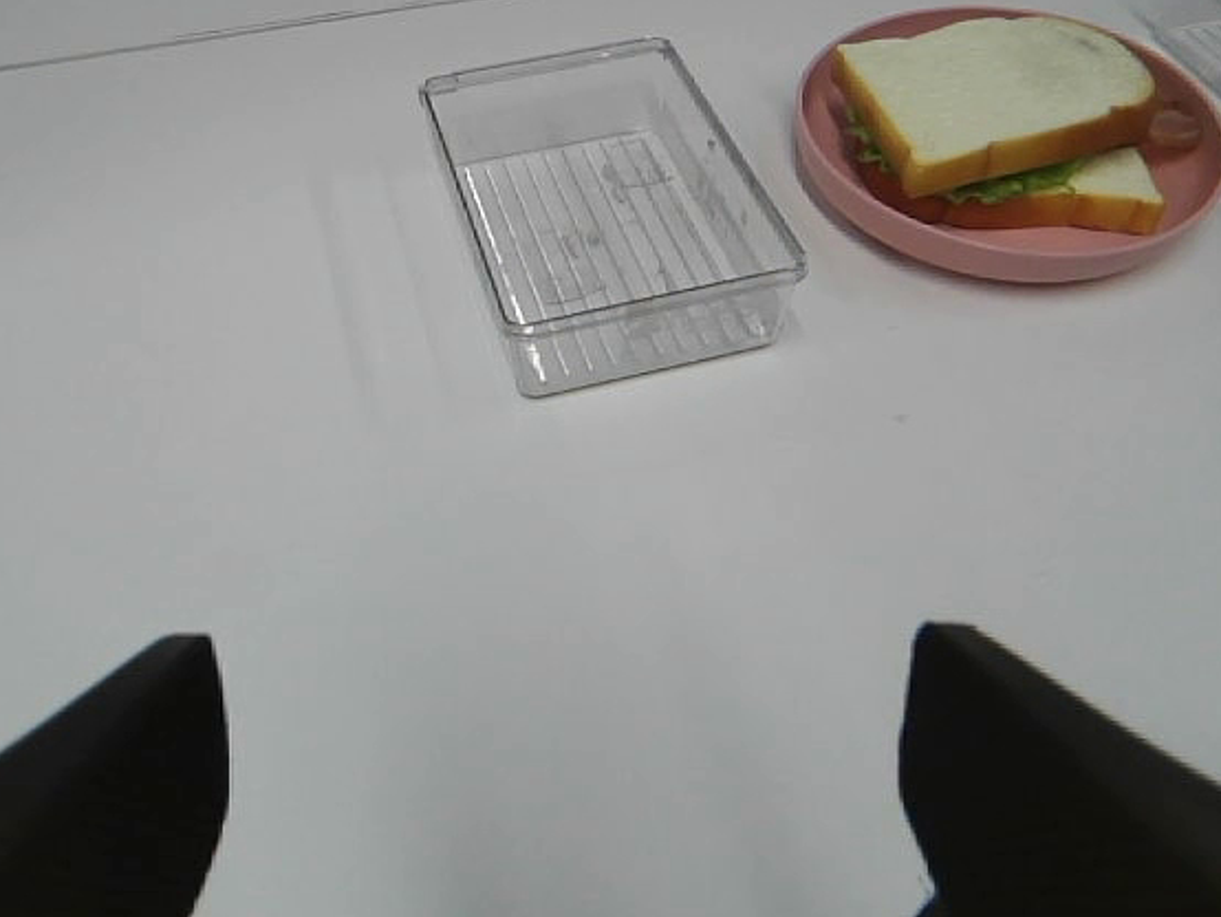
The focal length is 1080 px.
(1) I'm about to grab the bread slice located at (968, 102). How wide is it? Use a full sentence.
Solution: The bread slice located at (968, 102) is roughly 13.8 cm across.
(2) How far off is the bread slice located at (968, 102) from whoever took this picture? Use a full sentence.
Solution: Looking through the camera, the bread slice located at (968, 102) is about 52.2 cm away.
